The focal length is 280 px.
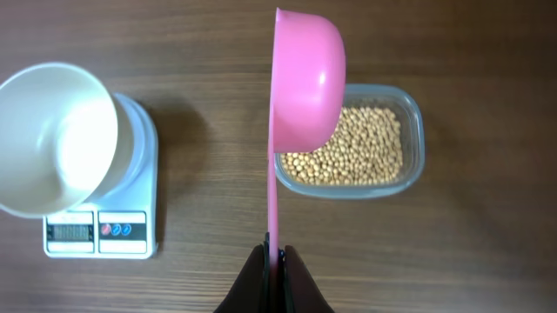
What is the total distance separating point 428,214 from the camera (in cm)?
34.9

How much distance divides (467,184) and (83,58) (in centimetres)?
56.8

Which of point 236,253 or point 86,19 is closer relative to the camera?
point 236,253

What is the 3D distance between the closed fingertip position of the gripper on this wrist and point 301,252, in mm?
278

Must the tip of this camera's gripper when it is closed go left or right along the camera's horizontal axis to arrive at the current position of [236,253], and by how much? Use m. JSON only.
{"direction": "left", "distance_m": 0.051}

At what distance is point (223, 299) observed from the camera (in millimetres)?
358

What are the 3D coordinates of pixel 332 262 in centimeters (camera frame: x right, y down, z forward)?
(7.2, 13.3, 35.2)

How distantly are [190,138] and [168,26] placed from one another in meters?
0.176

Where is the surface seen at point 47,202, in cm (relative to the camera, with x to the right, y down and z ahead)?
(-26.3, 5.3, 32.2)

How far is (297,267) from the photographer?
0.248 ft

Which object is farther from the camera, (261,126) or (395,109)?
(261,126)

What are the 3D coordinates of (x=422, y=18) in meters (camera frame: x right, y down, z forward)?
(0.202, -0.189, 0.385)

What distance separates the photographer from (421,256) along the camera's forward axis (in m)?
0.344

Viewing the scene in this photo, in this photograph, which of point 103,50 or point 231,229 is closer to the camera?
point 231,229

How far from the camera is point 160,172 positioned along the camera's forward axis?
15.26 inches

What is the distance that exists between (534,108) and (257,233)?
1.274 ft

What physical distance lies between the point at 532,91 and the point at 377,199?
0.797 feet

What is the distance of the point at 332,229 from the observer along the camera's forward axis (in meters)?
0.357

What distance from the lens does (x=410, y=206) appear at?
352 millimetres

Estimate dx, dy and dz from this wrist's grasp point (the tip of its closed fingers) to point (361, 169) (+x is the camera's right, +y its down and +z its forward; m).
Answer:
(0.098, -0.020, 0.227)

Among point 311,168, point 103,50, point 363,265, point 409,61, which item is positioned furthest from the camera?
point 103,50

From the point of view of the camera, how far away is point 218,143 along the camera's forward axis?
38.6cm

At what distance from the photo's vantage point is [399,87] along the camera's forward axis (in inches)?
14.74

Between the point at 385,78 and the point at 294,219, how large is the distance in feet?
0.732

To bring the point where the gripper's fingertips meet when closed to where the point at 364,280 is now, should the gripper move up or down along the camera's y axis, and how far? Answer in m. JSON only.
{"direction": "down", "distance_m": 0.118}

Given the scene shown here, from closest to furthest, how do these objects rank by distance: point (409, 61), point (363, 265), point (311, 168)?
point (311, 168)
point (363, 265)
point (409, 61)

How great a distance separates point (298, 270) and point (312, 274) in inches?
12.02
